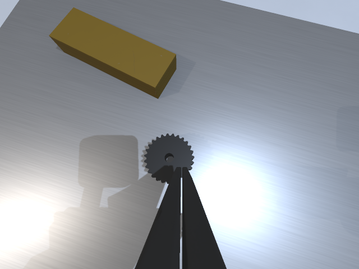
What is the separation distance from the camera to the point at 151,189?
0.17 meters

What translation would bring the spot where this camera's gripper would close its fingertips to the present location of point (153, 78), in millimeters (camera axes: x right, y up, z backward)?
(-27, 82, -50)

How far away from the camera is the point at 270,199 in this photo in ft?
0.54

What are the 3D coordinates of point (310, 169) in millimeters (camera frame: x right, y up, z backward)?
(131, -35, -171)

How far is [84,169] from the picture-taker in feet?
0.56

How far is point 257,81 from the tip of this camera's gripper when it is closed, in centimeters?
14.6

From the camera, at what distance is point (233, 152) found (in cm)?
17.5

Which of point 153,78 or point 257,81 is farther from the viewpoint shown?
point 257,81

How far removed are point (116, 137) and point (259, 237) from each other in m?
0.17

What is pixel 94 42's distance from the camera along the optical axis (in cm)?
17.8

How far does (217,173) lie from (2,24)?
313 millimetres

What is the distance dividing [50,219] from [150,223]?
0.09m

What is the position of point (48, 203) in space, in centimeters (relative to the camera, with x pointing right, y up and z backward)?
(-12.4, -6.6, -16.3)

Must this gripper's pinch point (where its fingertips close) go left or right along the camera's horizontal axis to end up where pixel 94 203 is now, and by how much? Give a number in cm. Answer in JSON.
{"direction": "left", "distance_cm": 8.2}

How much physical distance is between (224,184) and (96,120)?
147mm

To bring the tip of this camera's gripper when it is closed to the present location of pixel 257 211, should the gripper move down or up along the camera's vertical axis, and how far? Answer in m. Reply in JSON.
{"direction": "down", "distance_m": 0.046}

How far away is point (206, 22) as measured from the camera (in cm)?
21.5

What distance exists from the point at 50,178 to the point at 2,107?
0.325ft

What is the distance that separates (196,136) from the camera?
0.587ft

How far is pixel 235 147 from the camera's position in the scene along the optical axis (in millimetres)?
176

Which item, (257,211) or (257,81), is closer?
(257,211)

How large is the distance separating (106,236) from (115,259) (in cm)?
2.1

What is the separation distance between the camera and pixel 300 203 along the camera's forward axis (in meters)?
0.16

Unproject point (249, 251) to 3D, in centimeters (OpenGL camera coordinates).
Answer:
(6.3, -10.5, -15.4)
